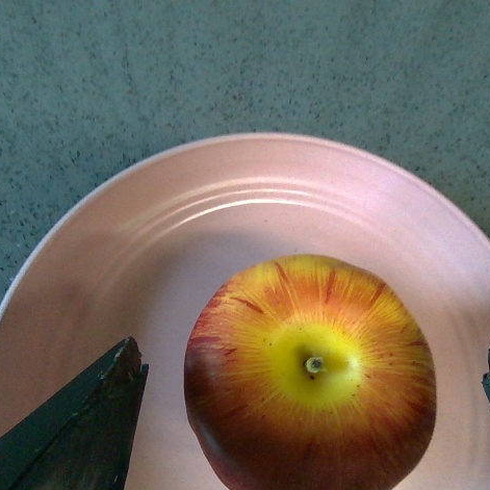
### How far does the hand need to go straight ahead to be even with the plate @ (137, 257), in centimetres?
Still 6.6 centimetres.

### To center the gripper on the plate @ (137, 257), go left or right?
Left.

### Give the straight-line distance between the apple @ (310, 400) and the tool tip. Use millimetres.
14 millimetres, roughly.

